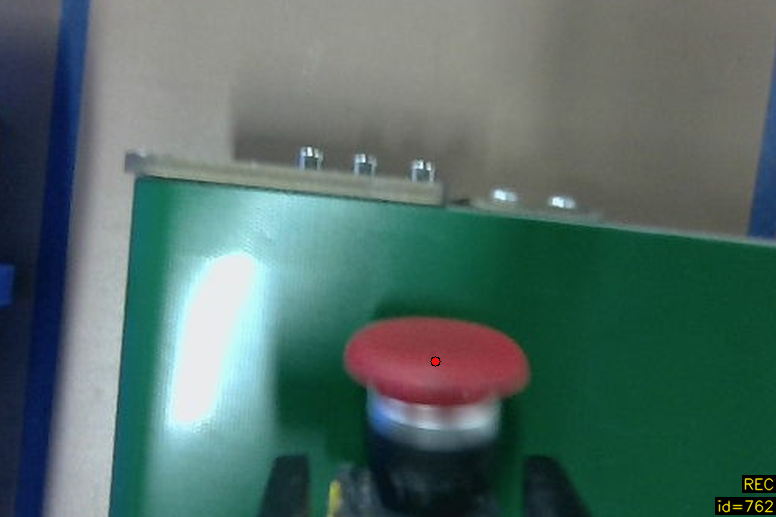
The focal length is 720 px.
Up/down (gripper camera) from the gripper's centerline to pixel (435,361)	up
